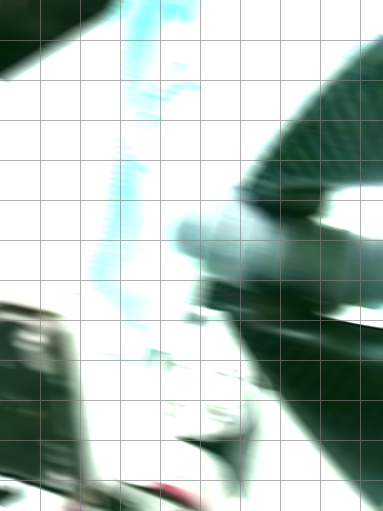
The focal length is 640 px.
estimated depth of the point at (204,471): 0.191 metres
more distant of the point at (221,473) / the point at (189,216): the point at (221,473)
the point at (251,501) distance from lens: 0.304 metres
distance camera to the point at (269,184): 0.122 metres
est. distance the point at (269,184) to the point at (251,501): 0.223 metres
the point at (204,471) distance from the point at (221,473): 0.005 metres
